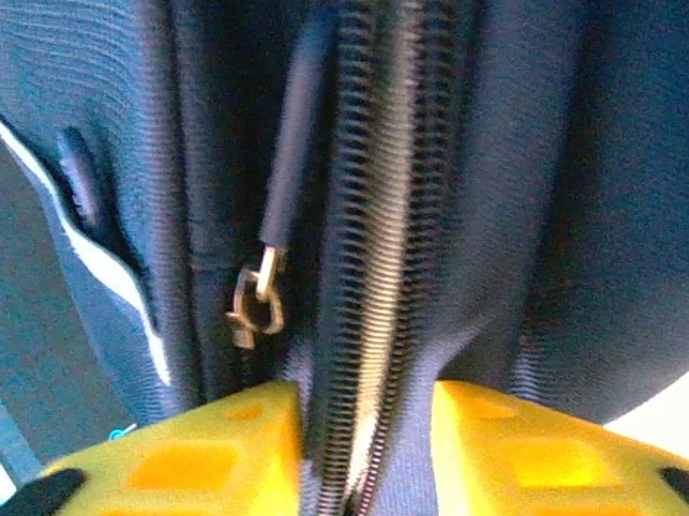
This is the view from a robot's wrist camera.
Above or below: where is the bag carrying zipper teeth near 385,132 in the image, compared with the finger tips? above
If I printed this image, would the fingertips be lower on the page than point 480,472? no
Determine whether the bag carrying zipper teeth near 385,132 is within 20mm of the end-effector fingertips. no
